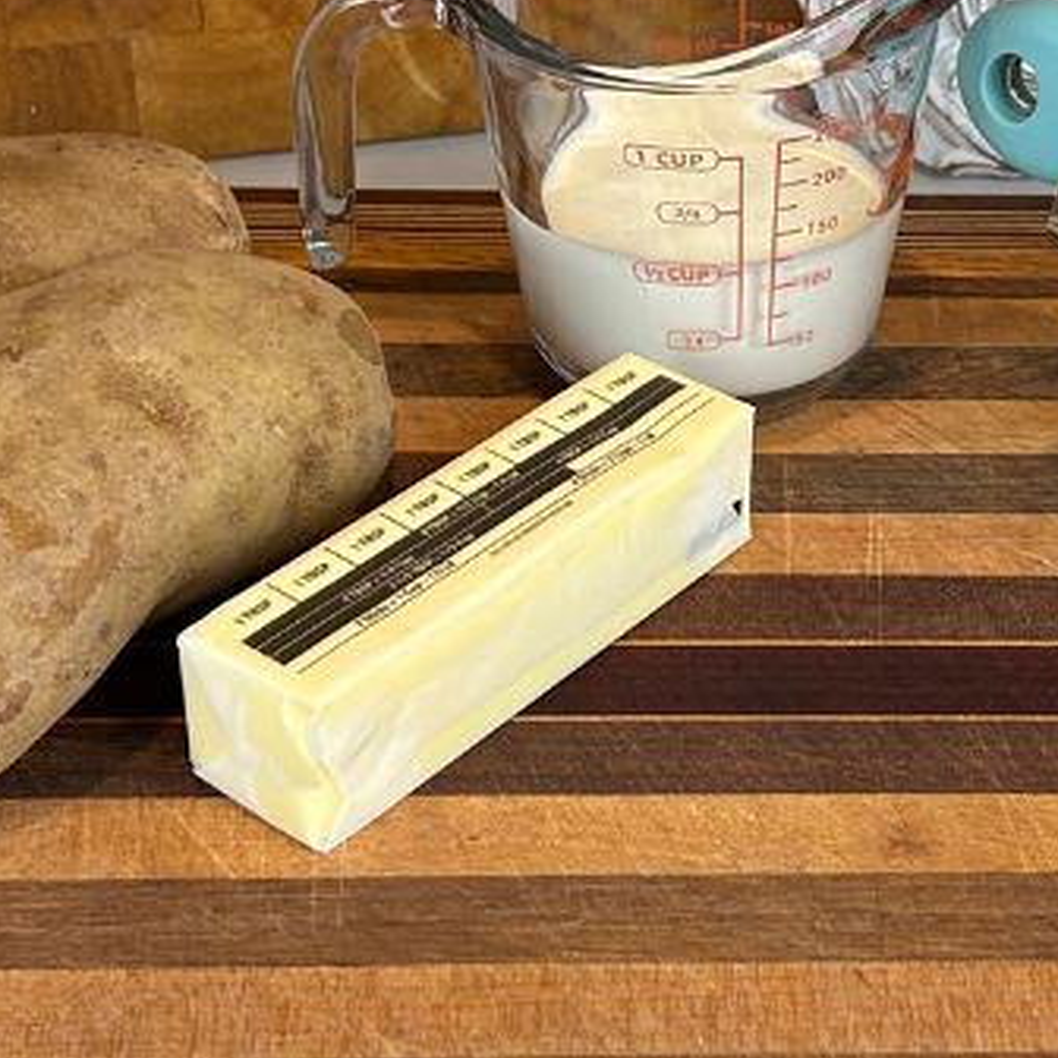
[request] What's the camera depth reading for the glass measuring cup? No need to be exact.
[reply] 0.81 m
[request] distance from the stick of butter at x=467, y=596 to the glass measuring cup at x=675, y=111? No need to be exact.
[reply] 0.12 m
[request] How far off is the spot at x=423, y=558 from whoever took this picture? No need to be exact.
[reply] 0.74 m
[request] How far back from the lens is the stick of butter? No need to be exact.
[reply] 0.72 m
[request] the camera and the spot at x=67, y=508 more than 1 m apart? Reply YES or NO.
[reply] NO
